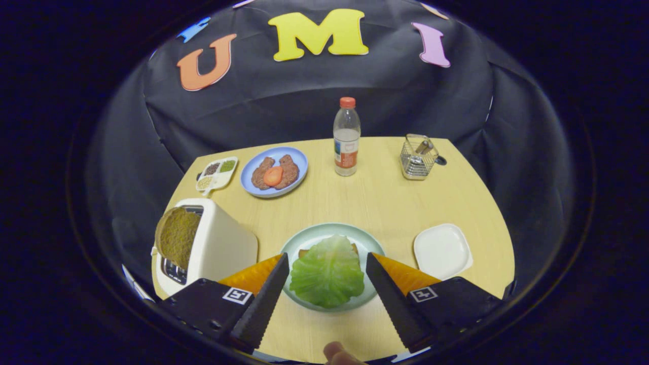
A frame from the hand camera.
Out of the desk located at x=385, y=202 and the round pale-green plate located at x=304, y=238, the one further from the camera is the desk.
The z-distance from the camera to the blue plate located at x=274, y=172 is 17 in.
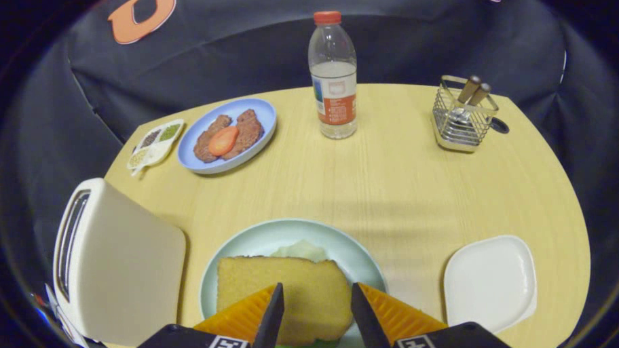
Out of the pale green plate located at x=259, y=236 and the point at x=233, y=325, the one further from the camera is the pale green plate located at x=259, y=236.
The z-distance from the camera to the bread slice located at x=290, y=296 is 6 in.
